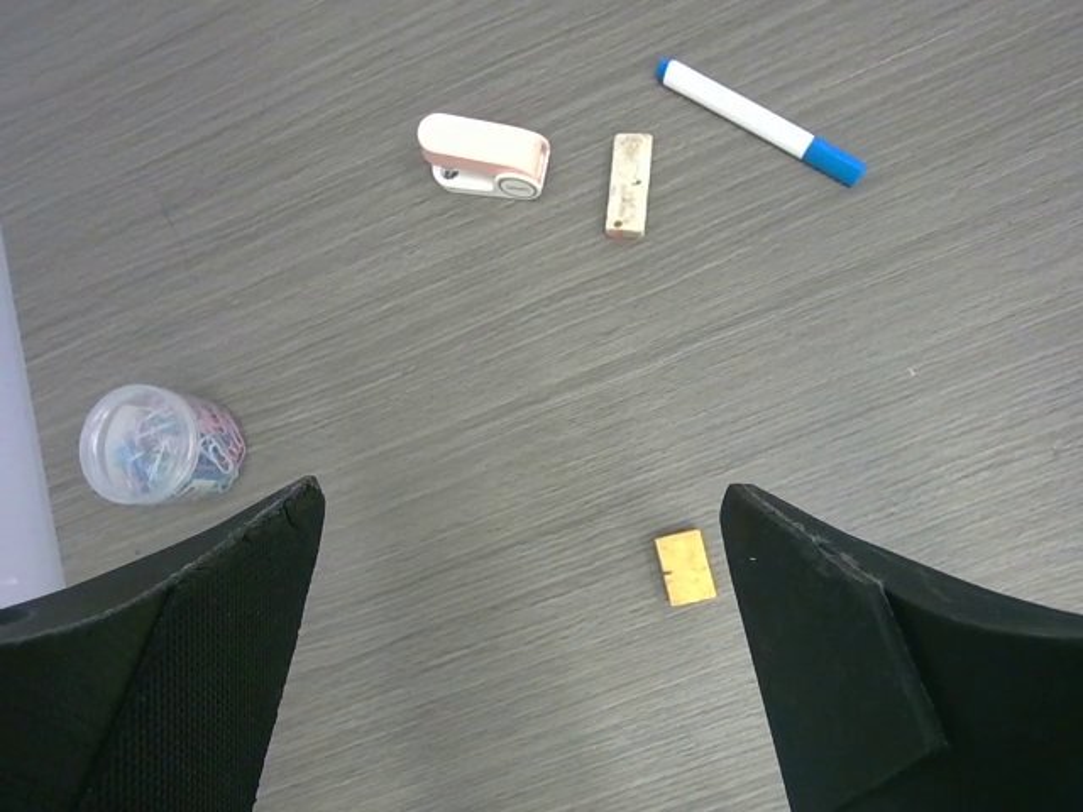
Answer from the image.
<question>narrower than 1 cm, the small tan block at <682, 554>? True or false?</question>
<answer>false</answer>
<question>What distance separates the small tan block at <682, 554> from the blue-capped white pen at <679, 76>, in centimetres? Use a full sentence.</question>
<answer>The straight-line distance between the small tan block at <682, 554> and the blue-capped white pen at <679, 76> is 24.8 cm.</answer>
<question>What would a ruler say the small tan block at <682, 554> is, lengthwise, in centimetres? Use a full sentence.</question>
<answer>Along its longest axis, the small tan block at <682, 554> measures 3.2 cm.</answer>
